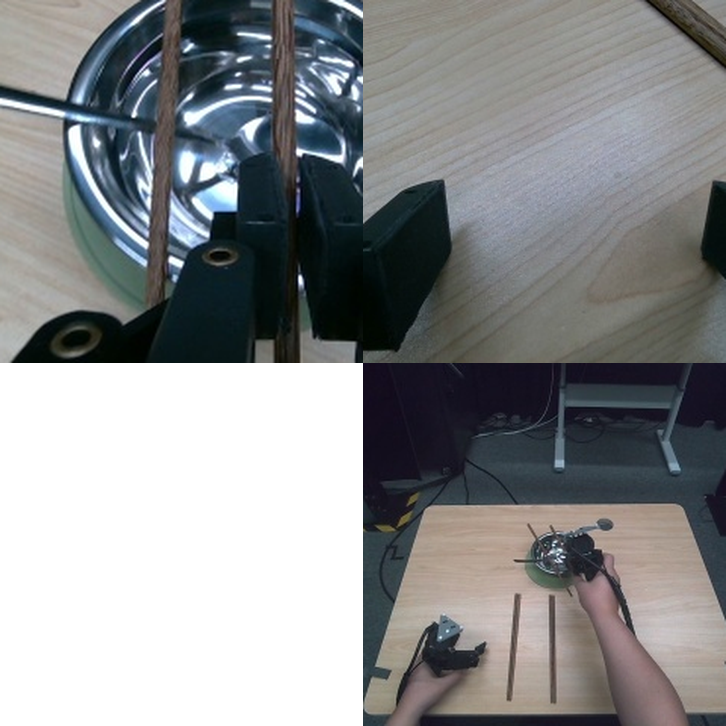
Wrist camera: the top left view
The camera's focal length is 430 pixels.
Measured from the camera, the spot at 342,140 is 0.177m away.
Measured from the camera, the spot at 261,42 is 0.188m away.
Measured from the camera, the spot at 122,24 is 0.174m away.
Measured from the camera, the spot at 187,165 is 0.185m away.
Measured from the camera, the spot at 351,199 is 0.078m away.
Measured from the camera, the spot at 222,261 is 0.069m away.
